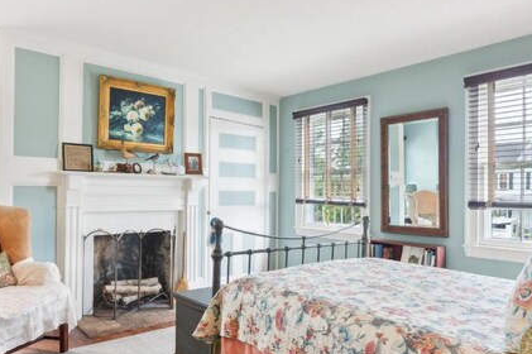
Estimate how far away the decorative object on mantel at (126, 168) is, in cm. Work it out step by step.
Opposite edges: (114, 168), (142, 168)
Physical span: about 27.7 cm
Apparent span = 142 - 114 = 28 px
Focal length: about 420 px
Distance = focal length * physical span / apparent span = 420 * 27.7 / 28 = 415.5 cm
